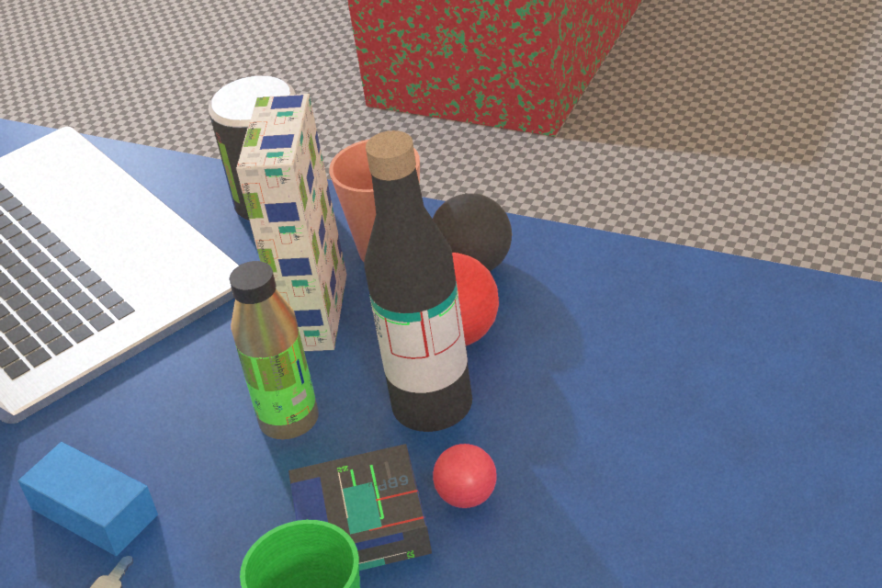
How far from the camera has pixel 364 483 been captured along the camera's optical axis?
920mm

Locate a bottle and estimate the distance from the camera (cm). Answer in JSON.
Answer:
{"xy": [413, 295], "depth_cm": 90.5}

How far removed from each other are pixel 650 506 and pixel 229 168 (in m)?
0.477

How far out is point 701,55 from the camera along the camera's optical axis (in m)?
2.586

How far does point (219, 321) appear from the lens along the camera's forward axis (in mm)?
1109

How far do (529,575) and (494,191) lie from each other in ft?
4.910

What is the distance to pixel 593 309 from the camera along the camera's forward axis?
1.069m

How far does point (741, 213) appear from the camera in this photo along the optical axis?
87.32 inches

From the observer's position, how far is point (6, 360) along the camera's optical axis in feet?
3.549

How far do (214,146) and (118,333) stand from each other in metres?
1.487

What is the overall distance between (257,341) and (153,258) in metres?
0.260

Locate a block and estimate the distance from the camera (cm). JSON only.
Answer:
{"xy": [88, 498], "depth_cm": 93.5}

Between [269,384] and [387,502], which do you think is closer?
[387,502]

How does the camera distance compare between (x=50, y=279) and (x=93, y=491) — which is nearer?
(x=93, y=491)

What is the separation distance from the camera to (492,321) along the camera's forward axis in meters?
1.036

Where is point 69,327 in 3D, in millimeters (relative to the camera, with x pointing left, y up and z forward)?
(299, -27, 1104)

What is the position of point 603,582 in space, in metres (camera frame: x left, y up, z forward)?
(-0.103, -0.184, 0.873)

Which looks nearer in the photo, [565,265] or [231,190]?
[565,265]

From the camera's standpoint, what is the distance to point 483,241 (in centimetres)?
107.2
